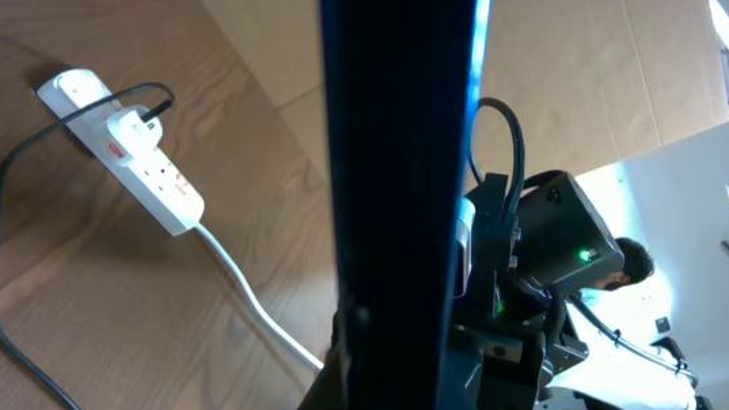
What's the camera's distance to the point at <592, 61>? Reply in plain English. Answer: The z-distance from the camera to the point at <592, 61> is 29.6 inches.
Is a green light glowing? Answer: Yes, on the black equipment.
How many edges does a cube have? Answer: A cube has 12 edges.
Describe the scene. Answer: A white power strip with a plug in it lies on a brown wood-grain surface, with cables running across it. A dark vertical bar blocks the middle of the view, and black equipment with a glowing green light is to its right. A person with dark hair is partly visible at the far right.
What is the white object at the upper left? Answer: It is a power strip with a plug in it.
